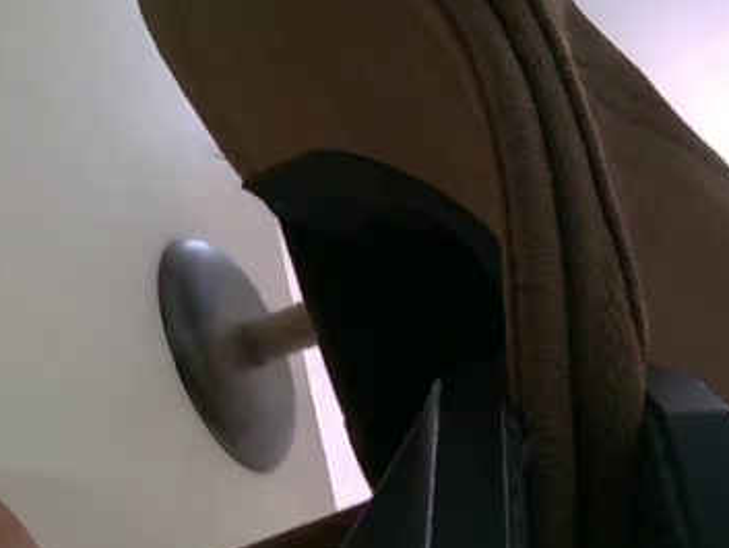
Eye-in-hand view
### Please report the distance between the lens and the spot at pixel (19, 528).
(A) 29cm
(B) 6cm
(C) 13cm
A

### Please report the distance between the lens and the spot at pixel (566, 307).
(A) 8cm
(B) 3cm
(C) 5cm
A

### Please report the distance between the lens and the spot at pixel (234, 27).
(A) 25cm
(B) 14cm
B

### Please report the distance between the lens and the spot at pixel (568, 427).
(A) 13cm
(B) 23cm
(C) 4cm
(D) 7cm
D

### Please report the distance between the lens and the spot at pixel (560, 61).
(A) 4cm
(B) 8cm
B

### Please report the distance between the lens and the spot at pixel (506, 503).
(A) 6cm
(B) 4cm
A

